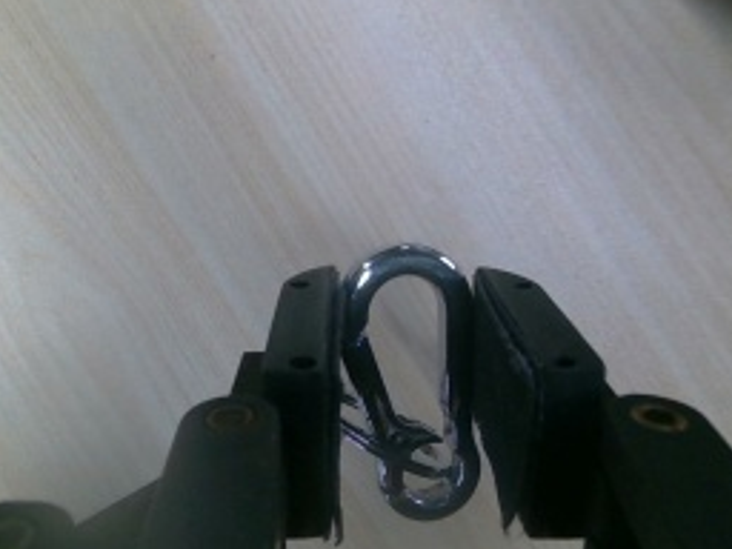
- How far away from the viewer does the silver carabiner at x=404, y=370 sit?
- ~15.0cm
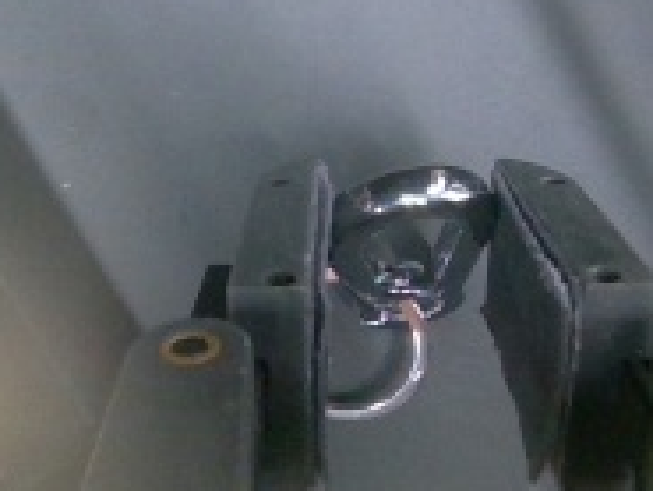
- How far away from the viewer does the small shiny hook at x=404, y=270 sit?
- ~10.5cm
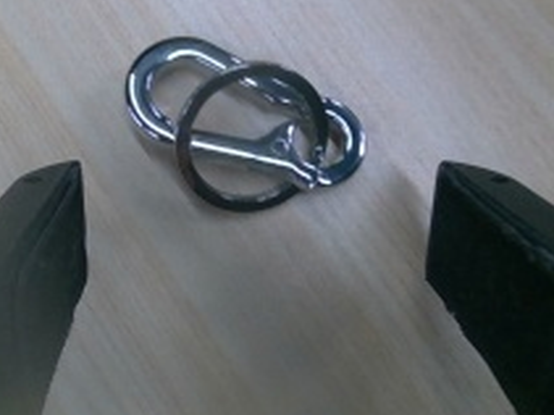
- How far away from the viewer does the spot at pixel x=416, y=185 sit?
- ~12.1cm
